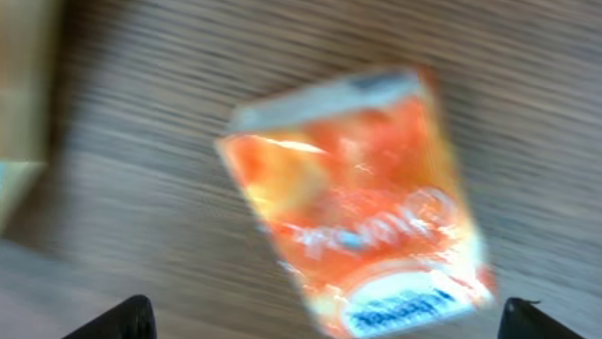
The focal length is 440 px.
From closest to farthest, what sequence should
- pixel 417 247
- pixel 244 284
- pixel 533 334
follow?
1. pixel 533 334
2. pixel 417 247
3. pixel 244 284

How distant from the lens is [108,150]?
14.7cm

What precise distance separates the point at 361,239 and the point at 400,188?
0.018m

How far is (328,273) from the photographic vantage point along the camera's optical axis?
12.4 cm

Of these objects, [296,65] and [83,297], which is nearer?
[296,65]

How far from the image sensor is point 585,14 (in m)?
0.106

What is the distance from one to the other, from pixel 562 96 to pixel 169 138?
4.62 inches

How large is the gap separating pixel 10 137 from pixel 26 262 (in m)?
0.070

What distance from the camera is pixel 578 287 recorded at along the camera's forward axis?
5.72 inches

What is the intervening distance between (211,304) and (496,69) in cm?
13.2

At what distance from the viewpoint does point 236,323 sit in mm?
177

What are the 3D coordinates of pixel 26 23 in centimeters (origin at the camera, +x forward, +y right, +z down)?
(10.9, -6.7, -3.6)

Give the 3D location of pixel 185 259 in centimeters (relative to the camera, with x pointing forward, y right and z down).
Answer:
(16.5, -4.2, 3.3)

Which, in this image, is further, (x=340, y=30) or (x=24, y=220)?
(x=24, y=220)

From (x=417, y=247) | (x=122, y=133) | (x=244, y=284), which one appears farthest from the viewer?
(x=244, y=284)

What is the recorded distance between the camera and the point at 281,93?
129mm

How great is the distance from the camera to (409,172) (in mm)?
108

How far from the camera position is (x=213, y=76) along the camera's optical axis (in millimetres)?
129

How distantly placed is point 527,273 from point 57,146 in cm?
16.4

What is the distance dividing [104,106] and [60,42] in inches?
0.85

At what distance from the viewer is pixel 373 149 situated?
107mm

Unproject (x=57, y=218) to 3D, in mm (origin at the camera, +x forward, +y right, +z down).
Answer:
(164, -88, 18)

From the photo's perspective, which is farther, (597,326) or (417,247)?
(597,326)
